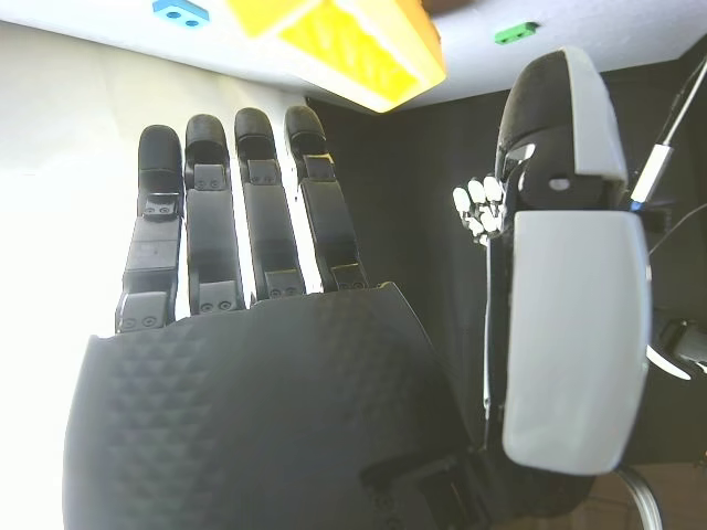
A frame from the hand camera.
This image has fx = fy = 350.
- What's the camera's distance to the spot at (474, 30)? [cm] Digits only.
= 50.9
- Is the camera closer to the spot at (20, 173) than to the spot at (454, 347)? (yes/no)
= yes
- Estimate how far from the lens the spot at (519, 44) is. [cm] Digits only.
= 57.3
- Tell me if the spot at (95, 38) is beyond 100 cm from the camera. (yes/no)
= no
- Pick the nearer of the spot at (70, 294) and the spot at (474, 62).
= spot at (70, 294)
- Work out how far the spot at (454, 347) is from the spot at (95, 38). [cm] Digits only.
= 103.3
